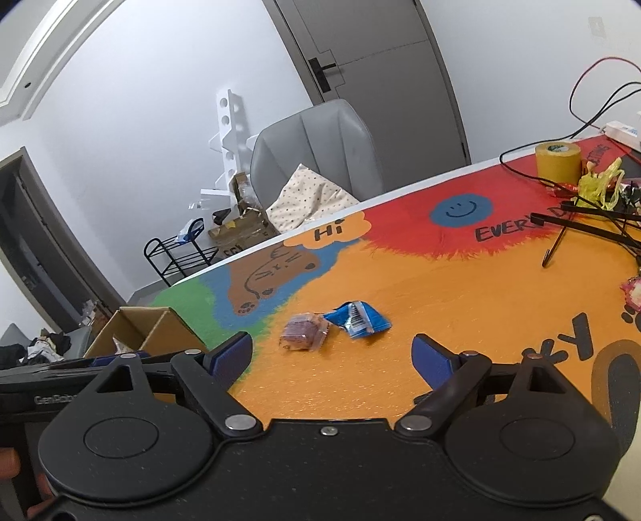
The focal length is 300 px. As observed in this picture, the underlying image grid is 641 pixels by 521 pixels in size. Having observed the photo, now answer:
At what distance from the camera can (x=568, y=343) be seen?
0.615 feet

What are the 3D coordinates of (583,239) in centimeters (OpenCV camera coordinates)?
(29.7, -3.0, 25.6)

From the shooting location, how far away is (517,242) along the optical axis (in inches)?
11.98

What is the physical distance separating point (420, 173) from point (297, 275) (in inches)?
69.37

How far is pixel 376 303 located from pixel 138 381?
0.285m

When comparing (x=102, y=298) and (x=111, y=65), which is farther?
(x=102, y=298)

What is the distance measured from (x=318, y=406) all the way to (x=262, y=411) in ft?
0.201

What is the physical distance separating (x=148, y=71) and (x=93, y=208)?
4.397ft

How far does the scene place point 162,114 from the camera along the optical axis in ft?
5.425

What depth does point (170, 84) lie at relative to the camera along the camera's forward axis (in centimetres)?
153.7

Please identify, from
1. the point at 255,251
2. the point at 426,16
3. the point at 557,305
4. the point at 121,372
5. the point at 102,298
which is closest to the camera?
the point at 121,372

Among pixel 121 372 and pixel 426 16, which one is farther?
pixel 426 16

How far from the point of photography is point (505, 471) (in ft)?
0.122

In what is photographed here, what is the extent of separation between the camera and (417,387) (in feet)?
0.751

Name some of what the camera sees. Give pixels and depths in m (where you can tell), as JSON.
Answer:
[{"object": "open cardboard box", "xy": [138, 326], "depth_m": 0.373}, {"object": "yellow tape roll", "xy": [557, 160], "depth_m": 0.321}, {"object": "crumpled blue packet", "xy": [357, 319], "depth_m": 0.285}, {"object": "clear-wrapped brown cake", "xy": [303, 332]}]

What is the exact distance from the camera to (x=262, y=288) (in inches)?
17.77

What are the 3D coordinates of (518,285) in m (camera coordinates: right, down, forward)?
(0.192, 0.022, 0.260)

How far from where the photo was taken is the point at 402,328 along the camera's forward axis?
0.287m
